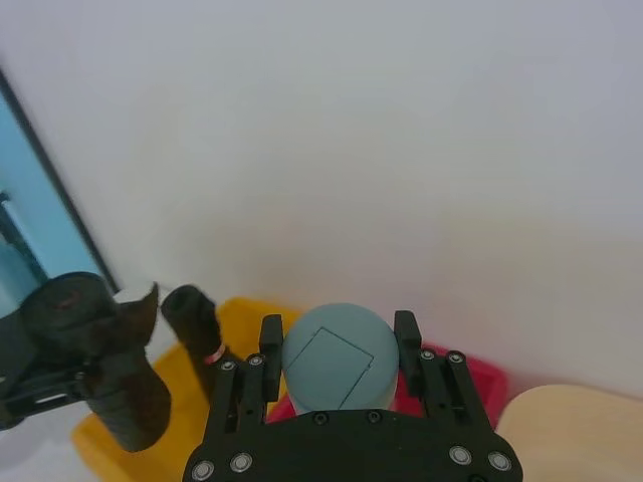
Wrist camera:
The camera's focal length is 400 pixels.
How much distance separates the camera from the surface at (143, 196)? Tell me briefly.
Roughly 0.621 m from the viewpoint.

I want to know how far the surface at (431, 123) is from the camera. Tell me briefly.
The camera is 0.301 m from the surface at (431, 123).

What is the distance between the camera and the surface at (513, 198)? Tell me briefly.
It's about 0.291 m away.

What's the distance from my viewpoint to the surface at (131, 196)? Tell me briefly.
Its depth is about 0.644 m.

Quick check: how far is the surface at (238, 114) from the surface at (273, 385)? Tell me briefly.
About 0.341 m, straight-line.

